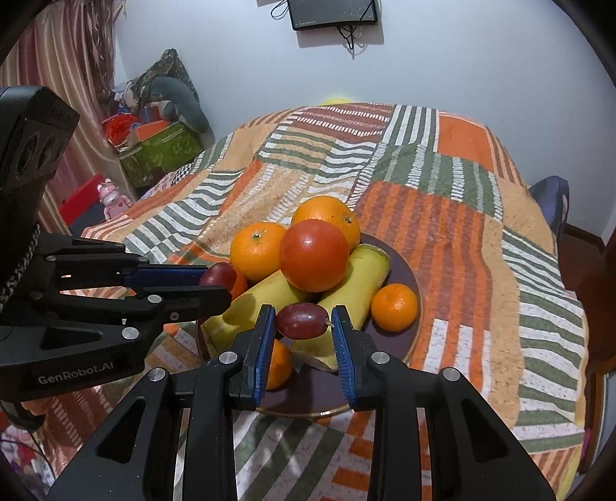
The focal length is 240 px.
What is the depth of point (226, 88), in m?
1.13
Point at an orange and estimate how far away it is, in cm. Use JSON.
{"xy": [323, 207], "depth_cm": 20.3}
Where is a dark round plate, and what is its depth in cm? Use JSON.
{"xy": [313, 394], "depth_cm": 13.9}
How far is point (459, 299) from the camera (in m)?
0.17
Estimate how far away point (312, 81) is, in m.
0.98
